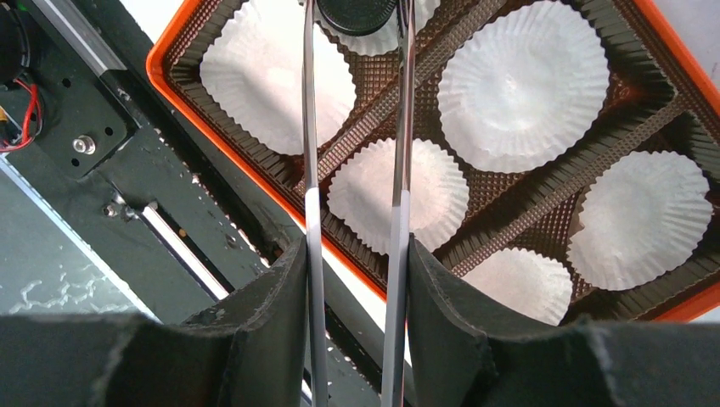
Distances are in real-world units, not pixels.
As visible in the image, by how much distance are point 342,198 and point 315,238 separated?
11.0cm

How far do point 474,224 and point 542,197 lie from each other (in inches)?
1.89

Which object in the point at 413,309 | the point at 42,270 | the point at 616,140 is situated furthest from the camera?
the point at 42,270

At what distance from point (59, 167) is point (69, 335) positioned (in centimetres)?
31.8

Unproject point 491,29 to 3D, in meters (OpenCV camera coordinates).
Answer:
(0.072, -0.098, 0.205)

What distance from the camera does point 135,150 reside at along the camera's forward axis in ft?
0.892

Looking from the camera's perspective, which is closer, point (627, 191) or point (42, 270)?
point (627, 191)

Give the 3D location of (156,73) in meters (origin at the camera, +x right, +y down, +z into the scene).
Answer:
(-0.111, -0.070, 0.195)

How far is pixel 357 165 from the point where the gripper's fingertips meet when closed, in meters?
0.102

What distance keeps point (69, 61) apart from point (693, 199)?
418 mm

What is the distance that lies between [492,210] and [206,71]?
199 mm

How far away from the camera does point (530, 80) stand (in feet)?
0.734

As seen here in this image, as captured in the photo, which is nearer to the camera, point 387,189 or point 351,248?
point 351,248

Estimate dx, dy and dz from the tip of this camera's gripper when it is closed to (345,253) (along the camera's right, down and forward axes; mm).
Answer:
(-9, 14, 76)

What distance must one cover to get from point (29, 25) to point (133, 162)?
0.345 ft

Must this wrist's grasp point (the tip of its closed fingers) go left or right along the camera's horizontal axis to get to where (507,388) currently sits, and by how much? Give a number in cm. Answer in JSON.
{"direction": "right", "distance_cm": 2.1}

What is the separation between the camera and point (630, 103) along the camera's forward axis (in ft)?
0.676

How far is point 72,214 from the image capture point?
0.957 ft

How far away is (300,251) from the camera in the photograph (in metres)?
0.122

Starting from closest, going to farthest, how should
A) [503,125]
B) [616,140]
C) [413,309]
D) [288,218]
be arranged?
[413,309] → [616,140] → [503,125] → [288,218]

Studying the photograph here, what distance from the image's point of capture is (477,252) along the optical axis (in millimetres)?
226

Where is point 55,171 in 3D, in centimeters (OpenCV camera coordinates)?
(-23.9, -2.5, 28.1)

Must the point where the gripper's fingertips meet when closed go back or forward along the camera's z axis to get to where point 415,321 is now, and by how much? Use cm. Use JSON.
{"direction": "back", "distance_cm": 4.6}

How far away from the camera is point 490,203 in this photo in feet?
0.803

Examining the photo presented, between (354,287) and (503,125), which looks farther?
(354,287)

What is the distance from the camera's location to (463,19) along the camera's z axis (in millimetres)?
184

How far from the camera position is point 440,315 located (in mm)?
75
